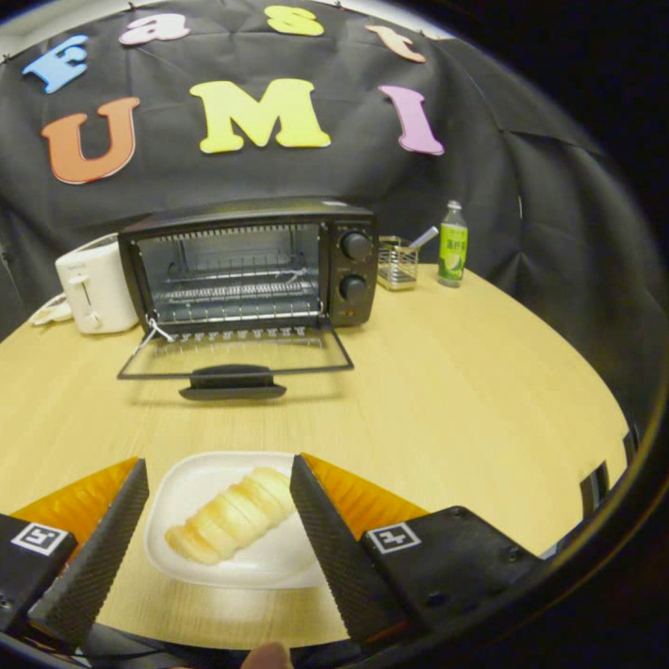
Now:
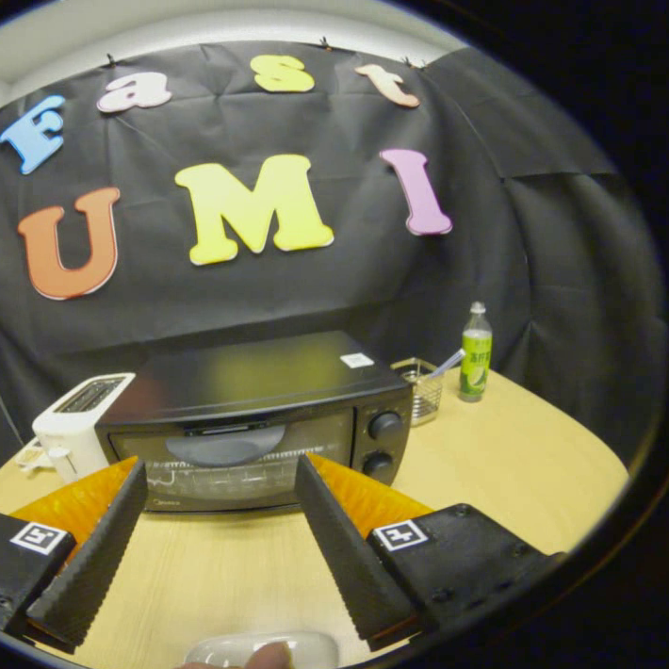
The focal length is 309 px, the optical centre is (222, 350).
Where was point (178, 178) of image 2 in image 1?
[193, 90]
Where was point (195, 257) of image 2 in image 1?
[205, 147]
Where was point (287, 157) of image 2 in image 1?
[293, 81]
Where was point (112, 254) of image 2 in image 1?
[130, 145]
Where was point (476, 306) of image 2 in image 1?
[452, 203]
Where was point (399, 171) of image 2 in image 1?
[396, 102]
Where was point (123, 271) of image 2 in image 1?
[140, 158]
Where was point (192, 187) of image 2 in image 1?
[205, 96]
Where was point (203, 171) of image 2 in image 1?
[215, 86]
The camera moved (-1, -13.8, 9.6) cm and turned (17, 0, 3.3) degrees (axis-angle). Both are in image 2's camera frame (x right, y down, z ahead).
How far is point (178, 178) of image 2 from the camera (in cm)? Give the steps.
Same point in image 1: (193, 90)
Lens distortion: too large to triangulate
Estimated depth ≈ 67.5 cm
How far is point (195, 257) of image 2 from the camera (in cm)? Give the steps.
Same point in image 1: (205, 147)
Lens distortion: too large to triangulate
Estimated depth ≈ 70.1 cm
